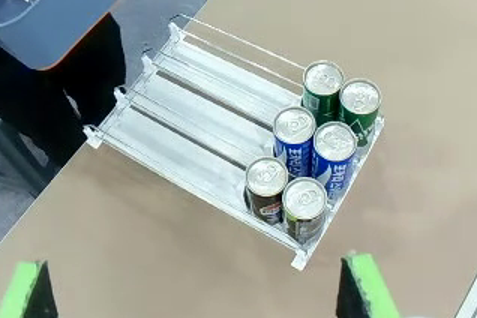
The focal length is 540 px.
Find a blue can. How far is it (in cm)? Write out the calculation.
Position in the image: (333, 149)
Edges: (313, 160), (353, 164)
Size in pixels = √((353 − 313)² + (164 − 160)²) = 40 px
True size ≈ 4.9 cm
Depth = focal length × true size ÷ size in pixels = 540 × 4.9 ÷ 40 = 66.2 cm
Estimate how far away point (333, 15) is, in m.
0.886
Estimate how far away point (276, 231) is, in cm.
70.6
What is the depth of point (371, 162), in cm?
74.7
